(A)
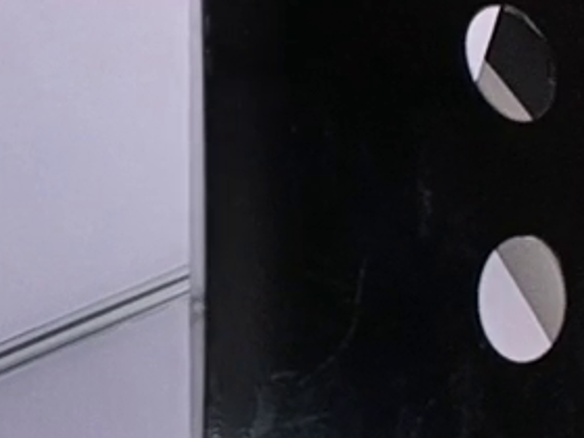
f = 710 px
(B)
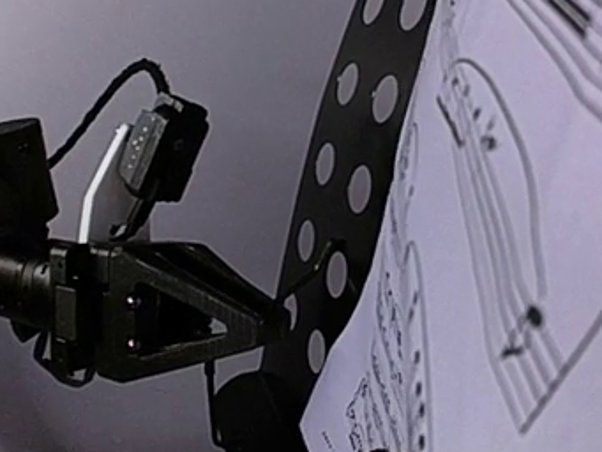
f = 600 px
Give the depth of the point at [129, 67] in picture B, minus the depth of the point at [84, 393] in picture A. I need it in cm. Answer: -19.9cm
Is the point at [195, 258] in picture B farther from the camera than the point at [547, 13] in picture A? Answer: yes
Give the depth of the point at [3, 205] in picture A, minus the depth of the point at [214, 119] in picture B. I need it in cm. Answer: -12.2cm
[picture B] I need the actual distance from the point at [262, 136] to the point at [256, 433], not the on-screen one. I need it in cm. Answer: around 52.4cm
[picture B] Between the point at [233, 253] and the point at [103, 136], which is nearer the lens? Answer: the point at [103, 136]
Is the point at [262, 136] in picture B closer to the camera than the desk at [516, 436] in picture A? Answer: no
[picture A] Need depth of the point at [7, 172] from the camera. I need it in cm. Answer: around 60.1cm
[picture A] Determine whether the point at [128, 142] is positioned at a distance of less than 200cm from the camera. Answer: yes
